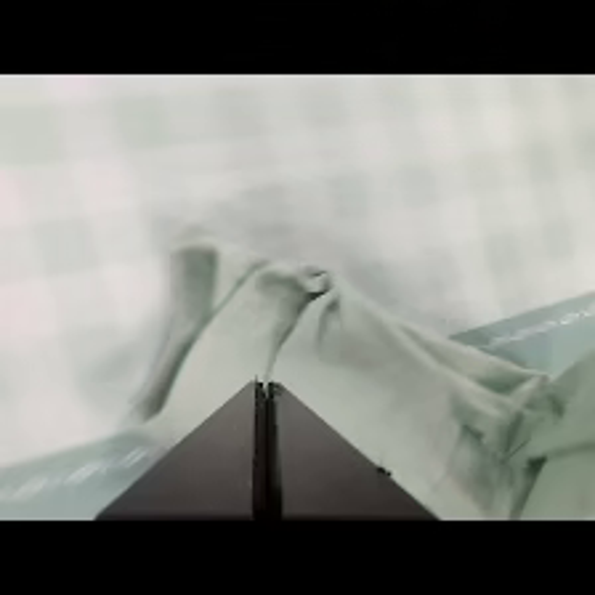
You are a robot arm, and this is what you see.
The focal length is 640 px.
Query: farther from camera: point (365,120) or point (62,447)?
Result: point (365,120)
Query: Can you see whether point (516,176) or point (197,131) is farther from the camera?
Result: point (516,176)
Query: What's the depth to point (83,474)? (in inches)
Result: about 17 inches
Query: What's the depth to point (564,309)? (in inches)
Result: about 24 inches
Query: how far away is point (519,118) from the camera in this shot
(in inches)
Result: about 24 inches
Query: Roughly how far is point (197,131) from point (62,447) in the actual scene? (in inches)
Result: about 9 inches
